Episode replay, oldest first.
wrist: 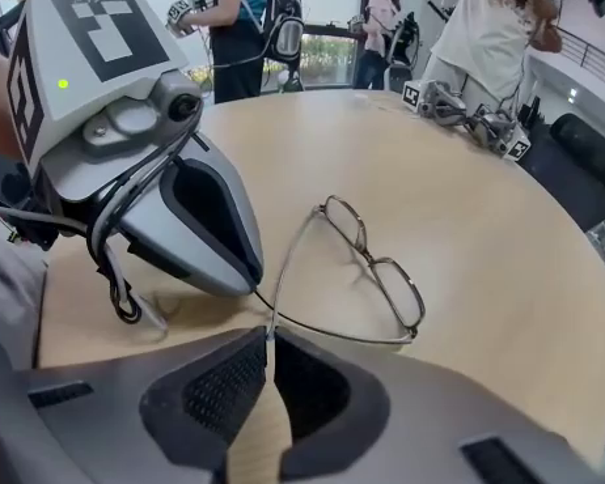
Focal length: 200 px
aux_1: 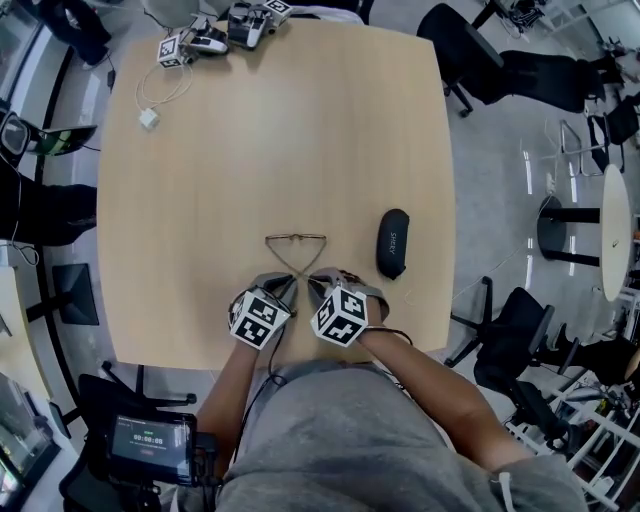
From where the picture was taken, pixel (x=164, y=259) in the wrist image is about 8.6 cm away.
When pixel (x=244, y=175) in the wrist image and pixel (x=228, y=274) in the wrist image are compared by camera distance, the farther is pixel (x=244, y=175) in the wrist image.
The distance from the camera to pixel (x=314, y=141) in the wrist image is 32.4 cm.
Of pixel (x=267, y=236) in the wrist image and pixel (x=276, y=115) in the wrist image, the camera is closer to pixel (x=267, y=236) in the wrist image.
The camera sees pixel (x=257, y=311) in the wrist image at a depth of 15.4 cm.
